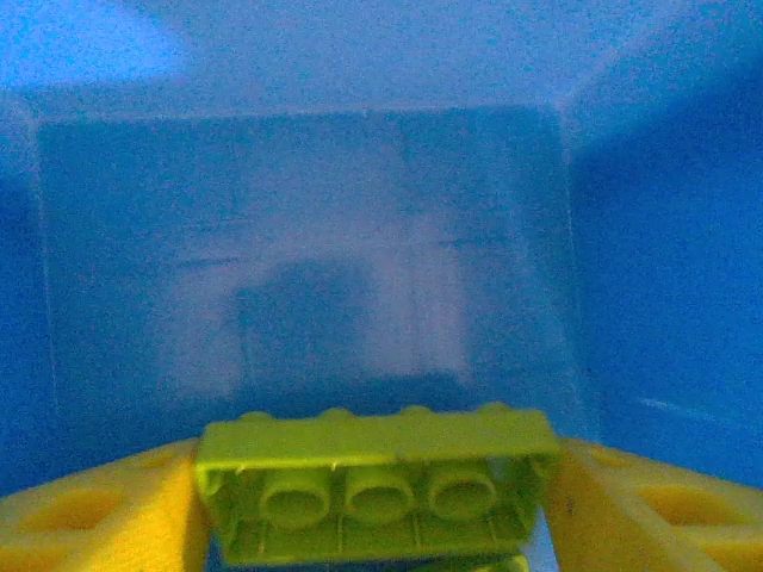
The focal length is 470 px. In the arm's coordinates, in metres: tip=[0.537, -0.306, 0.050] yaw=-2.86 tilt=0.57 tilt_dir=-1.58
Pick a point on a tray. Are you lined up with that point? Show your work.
Tray: pixel (298, 238)
Where the gripper would land: (378, 464)
Error right in the image ~ -0.015 m
Error up in the image ~ 0.049 m
Image right, in the arm's axes = (cos(yaw), sin(yaw)) = (cos(-2.86), sin(-2.86)) = (-0.961, -0.278)
Image up, in the arm's axes = (-sin(yaw), cos(yaw)) = (0.278, -0.961)
Move = error right * image right + error up * image up = -0.015 * (-0.961, -0.278) + 0.049 * (0.278, -0.961) = (0.028, -0.043) m
Target = tip + move = (0.537, -0.306) + (0.028, -0.043) = (0.565, -0.349) m
Length of the move = sqrt(0.028**2 + (-0.043)**2) = 0.051 m
Lined up (within 0.02 m)? 0.051 >= 0.02, so no
